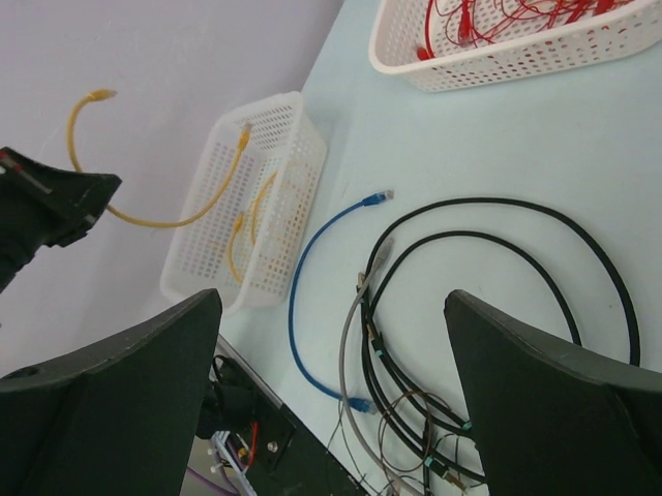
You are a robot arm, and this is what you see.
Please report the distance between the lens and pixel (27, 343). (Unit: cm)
Its depth is about 67.5 cm.
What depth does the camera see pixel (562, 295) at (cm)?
37.0 cm.
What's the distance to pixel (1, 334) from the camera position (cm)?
It's roughly 64.8 cm from the lens.
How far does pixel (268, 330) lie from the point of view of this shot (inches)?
About 25.0 in from the camera.
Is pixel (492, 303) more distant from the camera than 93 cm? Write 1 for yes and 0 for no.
0
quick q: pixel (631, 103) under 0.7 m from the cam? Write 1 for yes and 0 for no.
1
